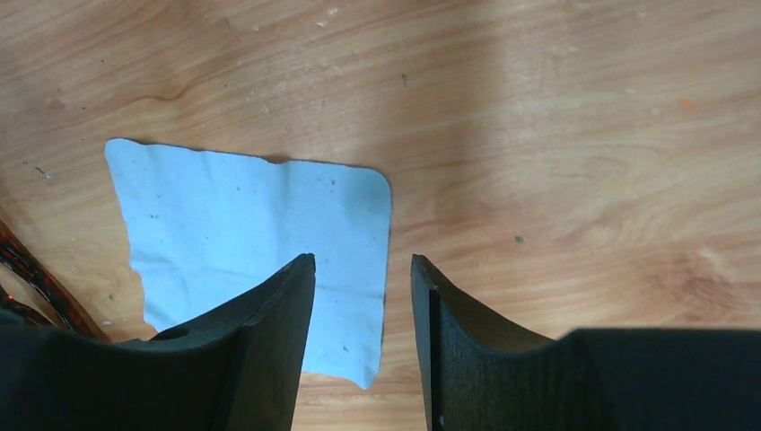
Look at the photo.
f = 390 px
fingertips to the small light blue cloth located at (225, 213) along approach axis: 3.8cm
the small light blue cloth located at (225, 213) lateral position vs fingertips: 6.7cm left
